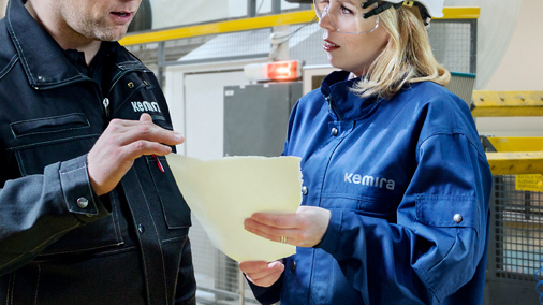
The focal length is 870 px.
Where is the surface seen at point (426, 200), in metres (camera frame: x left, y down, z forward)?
(-0.31, 0.10, 1.79)

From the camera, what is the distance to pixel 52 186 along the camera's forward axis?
1.39 meters

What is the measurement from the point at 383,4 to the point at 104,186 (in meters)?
0.91

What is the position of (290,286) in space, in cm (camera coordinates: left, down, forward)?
(-4, 31, 203)

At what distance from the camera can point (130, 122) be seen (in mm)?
1387

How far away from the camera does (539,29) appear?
15.1 ft

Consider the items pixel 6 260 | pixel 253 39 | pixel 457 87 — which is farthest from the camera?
pixel 253 39

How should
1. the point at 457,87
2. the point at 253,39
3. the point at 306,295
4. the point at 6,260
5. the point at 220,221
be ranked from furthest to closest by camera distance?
the point at 253,39 > the point at 457,87 > the point at 306,295 > the point at 220,221 > the point at 6,260

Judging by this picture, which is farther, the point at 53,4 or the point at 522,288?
the point at 522,288

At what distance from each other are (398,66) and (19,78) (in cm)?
83

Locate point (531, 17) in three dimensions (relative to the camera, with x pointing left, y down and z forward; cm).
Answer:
(-136, -71, 460)

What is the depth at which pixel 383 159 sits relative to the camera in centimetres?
188

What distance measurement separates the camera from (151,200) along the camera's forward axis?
5.98 ft

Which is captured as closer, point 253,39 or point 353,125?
point 353,125

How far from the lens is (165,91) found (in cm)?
685

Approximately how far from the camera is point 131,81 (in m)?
1.88

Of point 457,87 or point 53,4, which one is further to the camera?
point 457,87

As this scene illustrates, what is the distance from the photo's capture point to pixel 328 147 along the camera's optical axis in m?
2.04

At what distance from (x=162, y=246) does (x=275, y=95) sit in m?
3.89

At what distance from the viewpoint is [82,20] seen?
1.70 m

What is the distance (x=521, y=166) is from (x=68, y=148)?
2.36m

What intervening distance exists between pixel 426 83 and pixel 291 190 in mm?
505

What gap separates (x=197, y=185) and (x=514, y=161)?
222 centimetres
